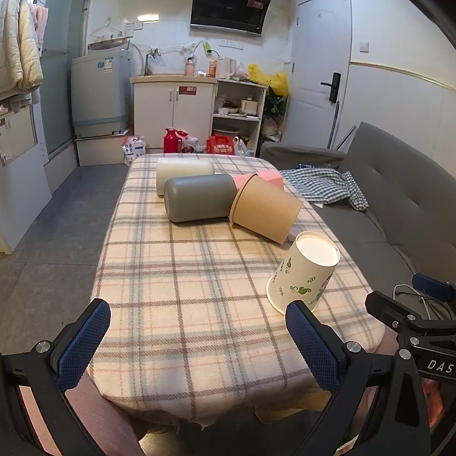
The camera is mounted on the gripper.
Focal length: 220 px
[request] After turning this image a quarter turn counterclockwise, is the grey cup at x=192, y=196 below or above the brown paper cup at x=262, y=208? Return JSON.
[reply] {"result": "below"}
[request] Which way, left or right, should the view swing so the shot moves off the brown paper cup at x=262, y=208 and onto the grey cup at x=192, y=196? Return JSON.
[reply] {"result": "left"}
